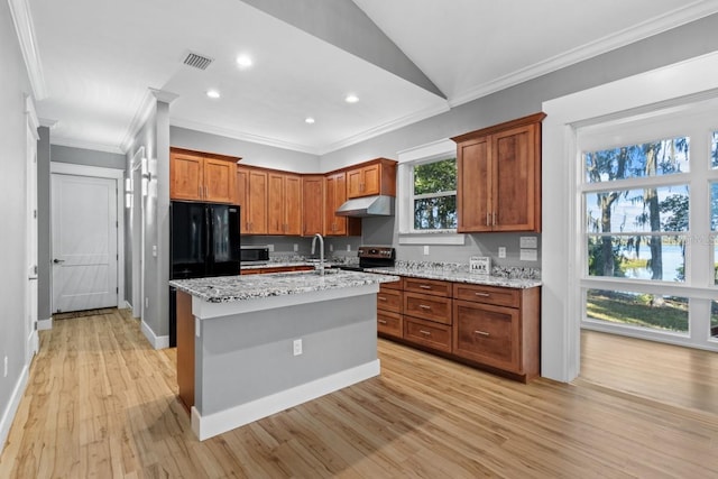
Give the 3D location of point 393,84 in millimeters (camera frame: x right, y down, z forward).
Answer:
(374, -1692, 3850)

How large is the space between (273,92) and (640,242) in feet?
16.8

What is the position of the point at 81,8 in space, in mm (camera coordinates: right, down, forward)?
(-2032, -1691, 2578)

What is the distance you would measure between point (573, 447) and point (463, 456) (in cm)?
70

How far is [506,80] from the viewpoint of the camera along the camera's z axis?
3625mm

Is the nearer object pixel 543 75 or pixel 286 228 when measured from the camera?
pixel 543 75

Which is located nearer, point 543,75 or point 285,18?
point 285,18

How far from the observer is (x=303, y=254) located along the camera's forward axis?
254 inches

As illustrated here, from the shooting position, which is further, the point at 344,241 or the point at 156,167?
the point at 344,241

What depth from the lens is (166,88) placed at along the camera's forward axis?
3.87 meters

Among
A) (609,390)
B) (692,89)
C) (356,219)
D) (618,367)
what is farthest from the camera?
(356,219)

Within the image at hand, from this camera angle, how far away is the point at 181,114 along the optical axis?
473cm

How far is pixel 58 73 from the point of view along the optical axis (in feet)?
11.8

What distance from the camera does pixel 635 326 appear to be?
475 cm

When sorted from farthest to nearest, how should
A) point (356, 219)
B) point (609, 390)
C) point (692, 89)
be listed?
point (356, 219) → point (609, 390) → point (692, 89)

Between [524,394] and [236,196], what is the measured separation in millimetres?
4312

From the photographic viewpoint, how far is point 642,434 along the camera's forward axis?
2299 mm

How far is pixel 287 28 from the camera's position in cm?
282

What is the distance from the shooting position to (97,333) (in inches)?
185

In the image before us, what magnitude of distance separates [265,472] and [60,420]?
1674mm

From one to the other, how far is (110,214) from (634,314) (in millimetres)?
8442

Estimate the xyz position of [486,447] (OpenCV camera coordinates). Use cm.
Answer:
(78, 128, 217)

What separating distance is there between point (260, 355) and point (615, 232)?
4.99 m
